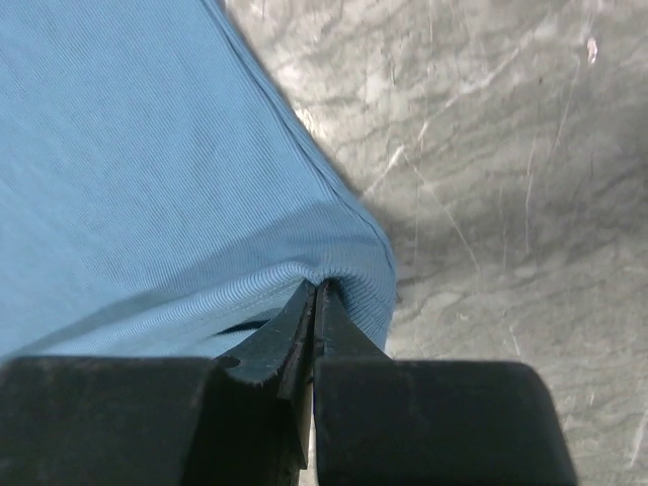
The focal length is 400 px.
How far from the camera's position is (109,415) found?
0.031 meters

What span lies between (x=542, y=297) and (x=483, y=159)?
0.071 meters

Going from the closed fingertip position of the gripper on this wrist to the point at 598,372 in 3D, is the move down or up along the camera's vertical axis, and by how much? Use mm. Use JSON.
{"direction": "down", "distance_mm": 45}

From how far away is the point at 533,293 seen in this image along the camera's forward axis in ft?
0.612

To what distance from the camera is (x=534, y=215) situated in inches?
7.00

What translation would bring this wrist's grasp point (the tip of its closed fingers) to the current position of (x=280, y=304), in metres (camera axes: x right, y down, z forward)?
(-0.020, 0.013, 0.051)

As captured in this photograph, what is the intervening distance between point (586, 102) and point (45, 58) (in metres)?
0.254

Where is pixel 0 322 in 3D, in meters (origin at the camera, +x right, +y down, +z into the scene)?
(-0.207, 0.051, 0.245)

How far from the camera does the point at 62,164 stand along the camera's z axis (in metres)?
0.211

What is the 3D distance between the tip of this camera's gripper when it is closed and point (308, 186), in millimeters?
60

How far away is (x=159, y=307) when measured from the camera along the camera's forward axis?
0.713ft

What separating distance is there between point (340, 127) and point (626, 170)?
0.406 feet

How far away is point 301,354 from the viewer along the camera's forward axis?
0.267 ft

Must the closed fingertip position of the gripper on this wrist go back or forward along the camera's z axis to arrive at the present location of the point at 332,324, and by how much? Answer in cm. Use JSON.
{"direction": "back", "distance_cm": 4.9}

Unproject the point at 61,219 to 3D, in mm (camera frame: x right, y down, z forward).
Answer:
(-151, -12, 219)

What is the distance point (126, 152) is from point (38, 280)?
10.1 cm

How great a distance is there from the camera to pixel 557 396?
197 millimetres

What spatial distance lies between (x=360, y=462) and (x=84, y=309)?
0.823 ft

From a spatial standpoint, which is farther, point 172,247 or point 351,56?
point 172,247

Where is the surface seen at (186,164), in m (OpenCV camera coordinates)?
(-0.073, -0.038, 0.199)

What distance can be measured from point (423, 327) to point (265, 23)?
0.161 meters

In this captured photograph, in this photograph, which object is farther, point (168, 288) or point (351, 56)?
point (168, 288)

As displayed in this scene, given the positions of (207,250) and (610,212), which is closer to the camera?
(610,212)

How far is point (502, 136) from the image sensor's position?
17.2 centimetres

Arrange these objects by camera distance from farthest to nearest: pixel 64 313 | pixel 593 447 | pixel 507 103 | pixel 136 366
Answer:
pixel 64 313 > pixel 593 447 > pixel 507 103 > pixel 136 366

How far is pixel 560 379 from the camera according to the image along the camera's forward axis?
0.639 feet

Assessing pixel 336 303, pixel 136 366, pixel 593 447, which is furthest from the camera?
pixel 593 447
